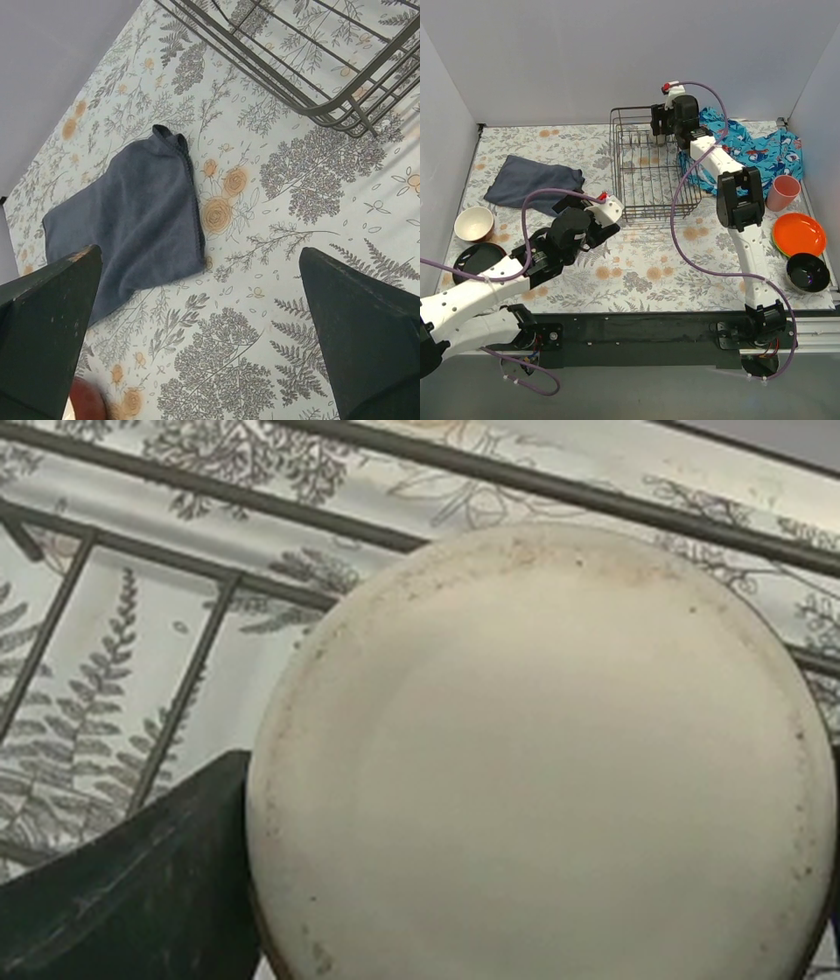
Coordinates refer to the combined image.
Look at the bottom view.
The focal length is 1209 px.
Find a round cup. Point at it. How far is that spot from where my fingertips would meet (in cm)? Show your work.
Where the fingertips would meet: pixel (550, 780), depth ≈ 14.9 cm
Round cup: pixel (540, 825), depth ≈ 11.6 cm
Forward = object depth − fingertip depth = 11.6 − 14.9 = -3.3 cm
Right of the fingertips ≈ -0.1 cm
Down from the fingertips ≈ 0.0 cm
Total distance = √(forward² + right² + down²) = √((-3.3)² + (-0.1)² + 0.0²) = 3.3 cm
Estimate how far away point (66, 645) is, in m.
0.254
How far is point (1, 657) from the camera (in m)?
0.253
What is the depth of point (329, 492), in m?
0.264
